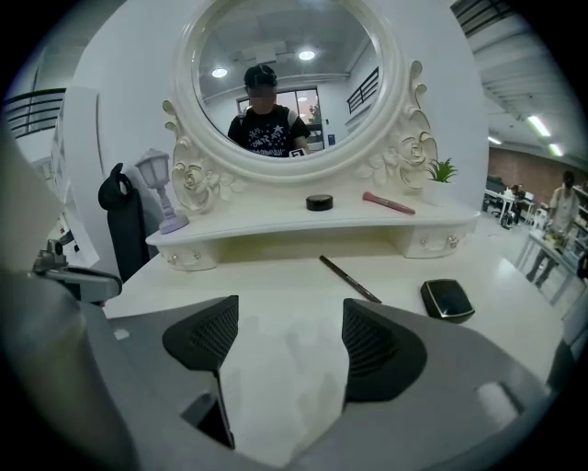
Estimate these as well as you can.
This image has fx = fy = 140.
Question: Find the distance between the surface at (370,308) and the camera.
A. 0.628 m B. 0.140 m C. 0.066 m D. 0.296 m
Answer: C

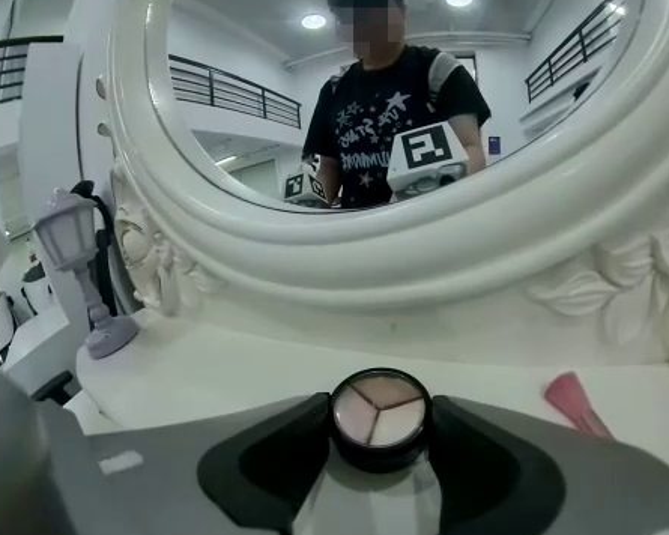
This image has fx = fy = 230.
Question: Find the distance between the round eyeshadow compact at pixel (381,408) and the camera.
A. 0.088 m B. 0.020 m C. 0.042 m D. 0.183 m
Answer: A

